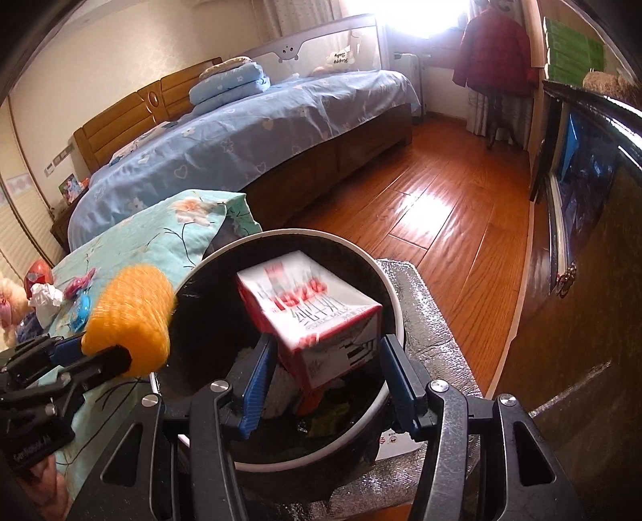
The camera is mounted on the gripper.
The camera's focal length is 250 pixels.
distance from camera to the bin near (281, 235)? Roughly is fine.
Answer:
229 millimetres
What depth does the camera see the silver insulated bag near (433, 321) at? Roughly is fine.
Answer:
382 millimetres
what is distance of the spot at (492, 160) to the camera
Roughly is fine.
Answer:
1206 millimetres
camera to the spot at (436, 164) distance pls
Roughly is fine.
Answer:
1205 millimetres
